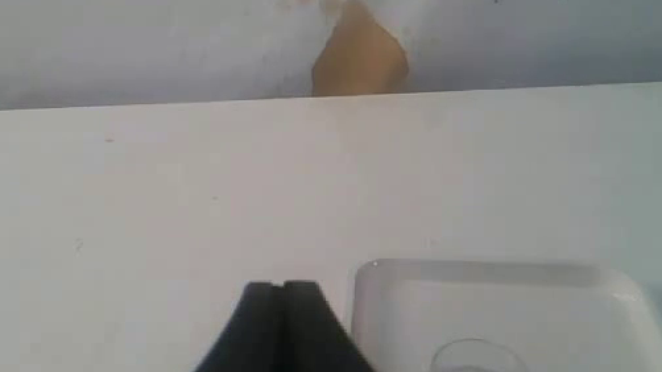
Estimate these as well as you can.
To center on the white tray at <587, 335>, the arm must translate right.
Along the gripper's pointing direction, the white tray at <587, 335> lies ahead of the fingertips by 21 centimetres.
